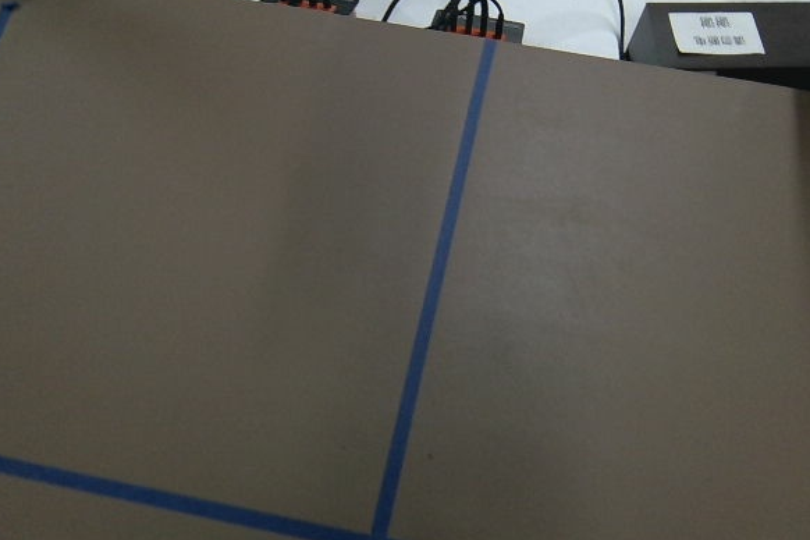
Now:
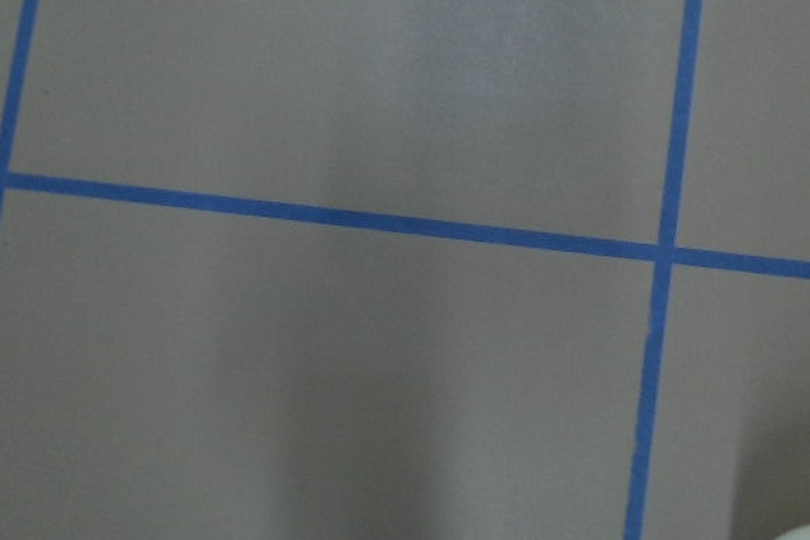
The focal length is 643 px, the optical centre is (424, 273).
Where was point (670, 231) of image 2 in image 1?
out of view
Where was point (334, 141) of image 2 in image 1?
[723, 538]
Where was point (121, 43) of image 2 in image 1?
[505, 417]
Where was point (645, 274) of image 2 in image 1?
out of view
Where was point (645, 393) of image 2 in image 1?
out of view
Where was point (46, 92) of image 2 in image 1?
[429, 458]
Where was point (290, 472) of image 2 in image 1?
out of view
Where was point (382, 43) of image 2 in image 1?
[757, 442]
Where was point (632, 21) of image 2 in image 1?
out of view
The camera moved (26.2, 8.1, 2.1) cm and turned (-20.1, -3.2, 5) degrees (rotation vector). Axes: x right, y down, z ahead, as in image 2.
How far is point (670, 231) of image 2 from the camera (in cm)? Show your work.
Match in image 1: out of view, so can't triangulate
Depth by eye ≈ 36.9 cm
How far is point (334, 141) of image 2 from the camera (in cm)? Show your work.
Match in image 1: (723, 538)
Lens distortion: small
With the camera's turn undone = (723, 538) rotated by (20.1, 3.2, -5) degrees = (757, 276)
Parallax in x = 757 - 334 = 423 px
Pixels from centre = 757 - 424 = 333 px
Depth = (focal length * move right - pixels from centre * move ahead) / parallax = (643 * 26.2 - 333 * 2.1) / 423 = (16846.6 - 699.3) / 423 = 16147.3 / 423 = 38.2 cm
